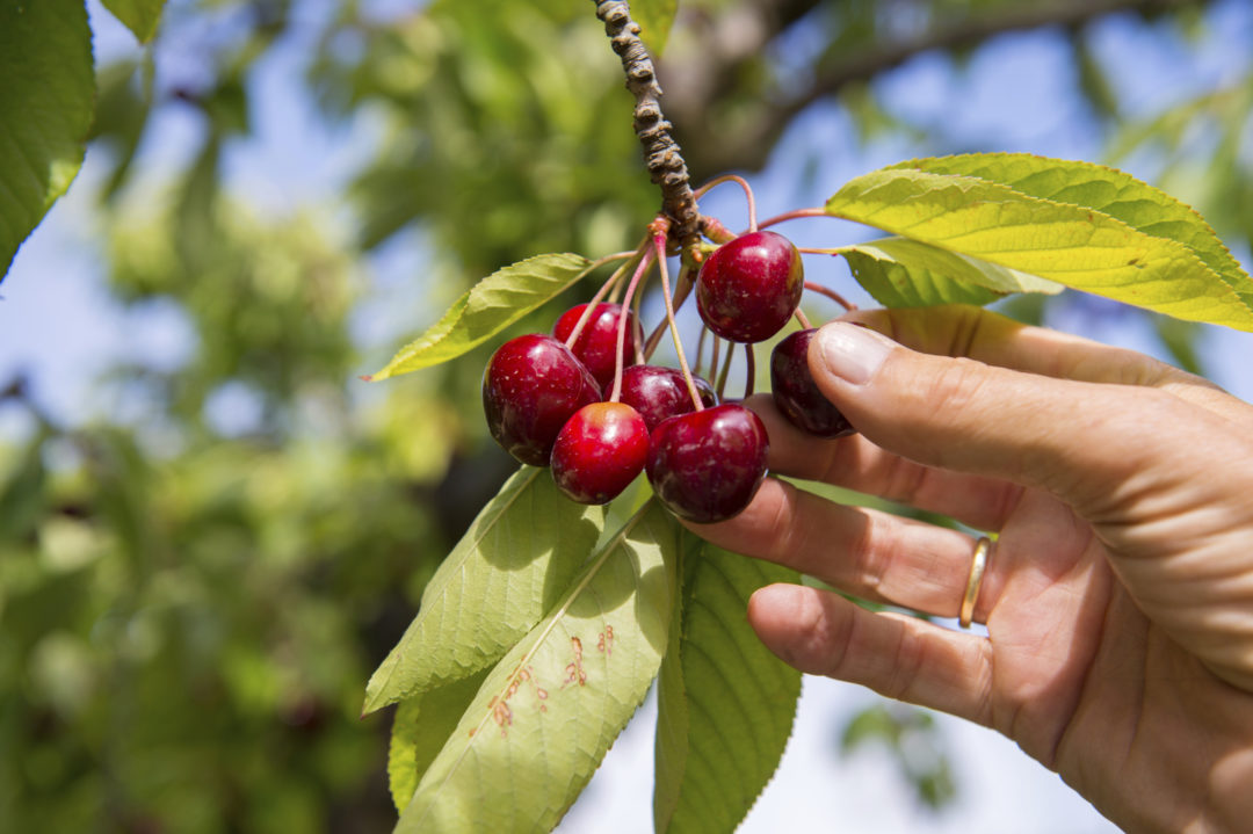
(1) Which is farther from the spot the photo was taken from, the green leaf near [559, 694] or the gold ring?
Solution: the gold ring
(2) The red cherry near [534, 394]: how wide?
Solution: 2.2 cm
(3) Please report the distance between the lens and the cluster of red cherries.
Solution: 21.1 cm
